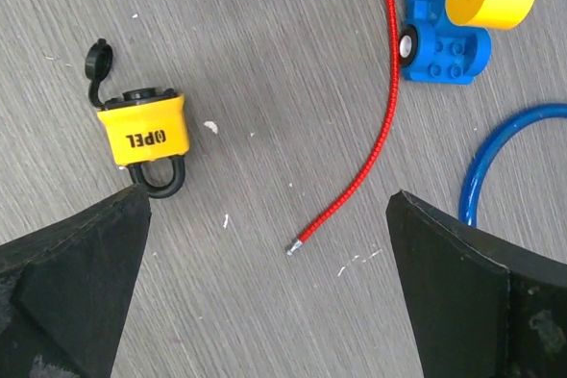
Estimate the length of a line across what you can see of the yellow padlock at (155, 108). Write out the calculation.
Actual span ≈ 4.8 cm
Endpoints: (105, 129), (184, 97)
Apparent span = √((184 - 105)² + (129 - 97)²) = 85 px
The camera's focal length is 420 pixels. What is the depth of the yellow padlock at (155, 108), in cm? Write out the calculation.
Depth = focal length · actual span / apparent span = 420 · 4.8 / 85 = 23.7 cm
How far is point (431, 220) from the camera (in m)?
0.11
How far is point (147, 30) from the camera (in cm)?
25.9
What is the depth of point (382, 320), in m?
0.32
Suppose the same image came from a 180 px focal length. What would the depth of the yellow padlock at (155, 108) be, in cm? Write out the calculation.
Depth = focal length · actual span / apparent span = 180 · 4.8 / 85 = 10.2 cm
